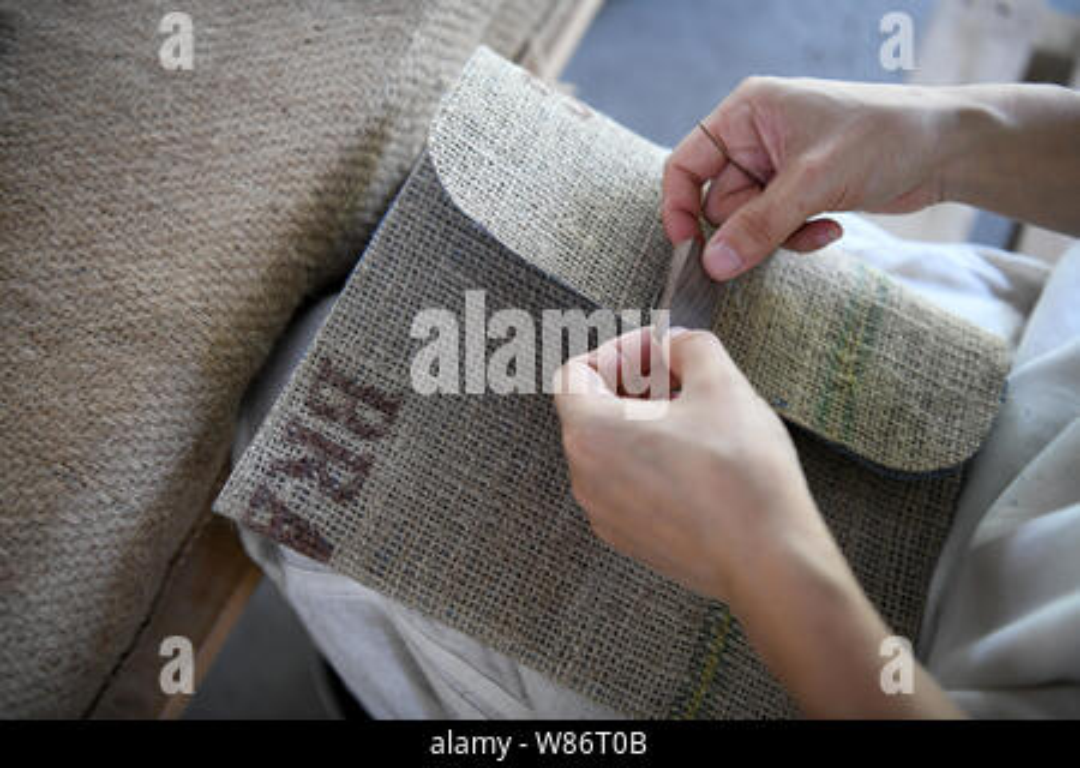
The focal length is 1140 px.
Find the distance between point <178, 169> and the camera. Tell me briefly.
The photo places point <178, 169> at a depth of 60.0 centimeters.
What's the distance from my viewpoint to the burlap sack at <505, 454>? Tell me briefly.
The burlap sack at <505, 454> sits 58.3 centimeters from the camera.
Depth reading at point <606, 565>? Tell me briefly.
The distance from the camera to point <606, 565> is 57.7 centimeters.
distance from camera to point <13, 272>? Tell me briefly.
The distance from the camera to point <13, 272> is 56.7 centimeters.
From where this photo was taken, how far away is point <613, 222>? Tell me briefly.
The distance from the camera to point <613, 222> is 60.5 centimeters.
